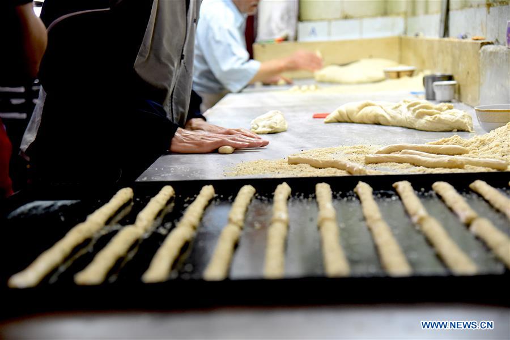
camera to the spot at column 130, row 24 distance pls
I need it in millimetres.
2037 millimetres.
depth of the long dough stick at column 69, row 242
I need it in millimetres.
1423 millimetres.
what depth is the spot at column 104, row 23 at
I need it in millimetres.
1979 millimetres.
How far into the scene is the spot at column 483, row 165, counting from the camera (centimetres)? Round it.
171 centimetres.
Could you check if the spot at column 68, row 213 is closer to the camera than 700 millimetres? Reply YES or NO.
NO.
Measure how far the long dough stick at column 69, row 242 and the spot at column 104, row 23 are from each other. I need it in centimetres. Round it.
74 centimetres.
